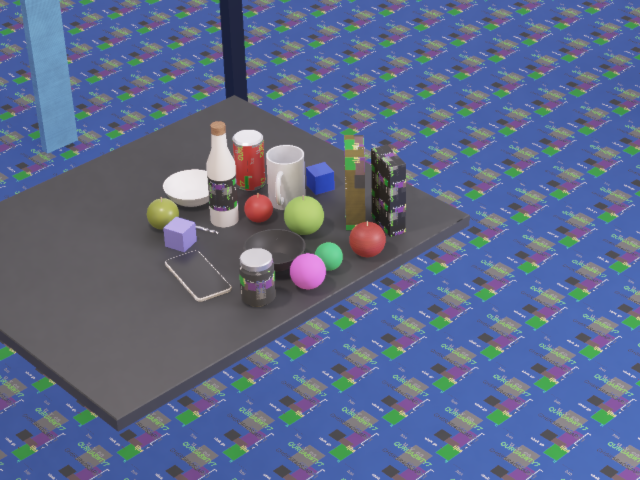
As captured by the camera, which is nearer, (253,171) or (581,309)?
(253,171)

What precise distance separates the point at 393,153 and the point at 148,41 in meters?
2.872

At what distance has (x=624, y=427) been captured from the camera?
12.555ft

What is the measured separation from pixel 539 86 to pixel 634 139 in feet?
1.565

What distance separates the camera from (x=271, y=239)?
10.039 ft

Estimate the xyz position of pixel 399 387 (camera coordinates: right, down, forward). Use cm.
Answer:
(21.3, 39.5, 398.2)

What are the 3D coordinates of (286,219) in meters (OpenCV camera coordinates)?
(-0.069, -0.042, 3.086)

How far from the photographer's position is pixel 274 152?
319.4cm

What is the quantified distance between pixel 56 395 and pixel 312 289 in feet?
4.223

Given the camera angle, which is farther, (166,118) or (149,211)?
(166,118)

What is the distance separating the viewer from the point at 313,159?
132.59 inches

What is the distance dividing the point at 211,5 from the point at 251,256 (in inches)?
129.27

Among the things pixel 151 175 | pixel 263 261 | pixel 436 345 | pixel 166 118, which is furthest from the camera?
pixel 166 118

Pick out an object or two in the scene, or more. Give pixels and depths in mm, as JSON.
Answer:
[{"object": "box", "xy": [388, 190], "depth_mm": 3042}, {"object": "bottle", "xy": [221, 180], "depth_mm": 3081}]

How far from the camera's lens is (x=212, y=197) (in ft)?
10.214

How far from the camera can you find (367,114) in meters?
5.223

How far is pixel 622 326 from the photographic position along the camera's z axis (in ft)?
13.710

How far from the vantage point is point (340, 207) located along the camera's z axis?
10.494 ft
